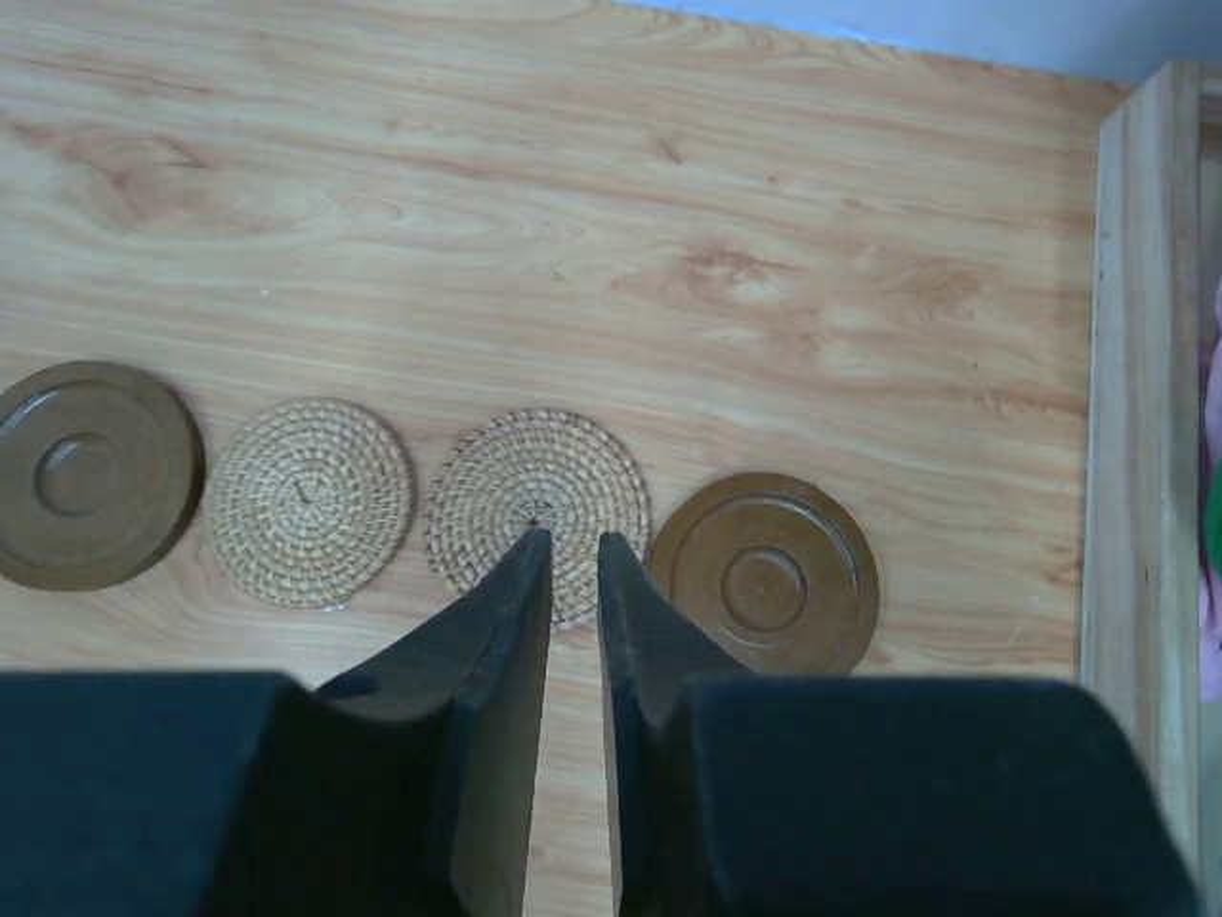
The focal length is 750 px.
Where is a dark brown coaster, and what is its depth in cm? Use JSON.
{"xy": [760, 558], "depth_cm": 35.3}
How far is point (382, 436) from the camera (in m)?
0.358
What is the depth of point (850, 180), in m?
0.399
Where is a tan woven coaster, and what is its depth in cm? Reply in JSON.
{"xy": [308, 497], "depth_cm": 35.2}
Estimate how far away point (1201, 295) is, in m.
0.344
